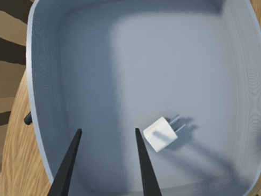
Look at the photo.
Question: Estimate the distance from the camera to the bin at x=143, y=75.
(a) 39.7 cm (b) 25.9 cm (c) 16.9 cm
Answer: c

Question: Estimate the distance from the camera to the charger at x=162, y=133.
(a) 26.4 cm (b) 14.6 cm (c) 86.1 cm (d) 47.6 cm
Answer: b

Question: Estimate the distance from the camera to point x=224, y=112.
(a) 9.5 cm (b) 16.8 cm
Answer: b

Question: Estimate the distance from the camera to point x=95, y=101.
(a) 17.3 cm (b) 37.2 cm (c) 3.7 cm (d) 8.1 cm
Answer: a

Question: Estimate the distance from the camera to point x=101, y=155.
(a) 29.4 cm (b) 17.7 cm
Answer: b

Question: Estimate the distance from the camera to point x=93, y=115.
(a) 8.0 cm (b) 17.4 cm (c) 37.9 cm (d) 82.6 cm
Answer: b

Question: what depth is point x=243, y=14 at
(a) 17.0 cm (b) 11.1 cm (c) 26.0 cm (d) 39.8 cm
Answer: b

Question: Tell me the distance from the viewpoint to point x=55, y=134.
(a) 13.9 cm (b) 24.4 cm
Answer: a

